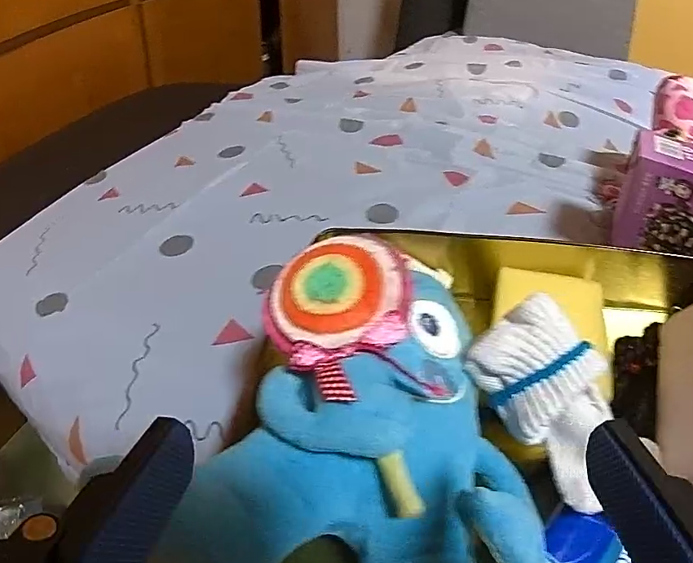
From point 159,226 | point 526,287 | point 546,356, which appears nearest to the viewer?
point 546,356

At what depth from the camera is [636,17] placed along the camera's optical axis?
2.592ft

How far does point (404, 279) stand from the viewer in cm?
19.3

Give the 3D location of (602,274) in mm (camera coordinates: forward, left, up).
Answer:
(299, -167, 4)

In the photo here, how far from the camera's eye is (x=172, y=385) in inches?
11.37

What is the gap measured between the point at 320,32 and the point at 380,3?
20.4cm

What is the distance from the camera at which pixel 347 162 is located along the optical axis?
1.640ft

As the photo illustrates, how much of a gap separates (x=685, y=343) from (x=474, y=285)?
14.6cm

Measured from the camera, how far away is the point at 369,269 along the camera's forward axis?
0.20 m

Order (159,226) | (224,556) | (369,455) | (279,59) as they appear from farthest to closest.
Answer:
(279,59) → (159,226) → (369,455) → (224,556)

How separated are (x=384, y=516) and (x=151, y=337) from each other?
0.22 meters

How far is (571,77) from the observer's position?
2.212 ft

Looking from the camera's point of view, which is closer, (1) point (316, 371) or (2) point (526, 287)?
(1) point (316, 371)

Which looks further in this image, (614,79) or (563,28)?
(563,28)

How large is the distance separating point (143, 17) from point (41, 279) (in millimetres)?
687

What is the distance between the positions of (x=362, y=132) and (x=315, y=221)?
7.07 inches

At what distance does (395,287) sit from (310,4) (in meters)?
1.32

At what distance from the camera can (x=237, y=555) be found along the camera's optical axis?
13.9cm

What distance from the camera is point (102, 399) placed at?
28.3 centimetres

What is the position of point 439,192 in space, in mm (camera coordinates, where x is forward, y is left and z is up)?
(444, -83, 81)

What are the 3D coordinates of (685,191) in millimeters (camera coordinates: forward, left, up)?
(278, -227, 61)

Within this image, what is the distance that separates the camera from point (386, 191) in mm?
453

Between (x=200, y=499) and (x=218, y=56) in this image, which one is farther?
(x=218, y=56)
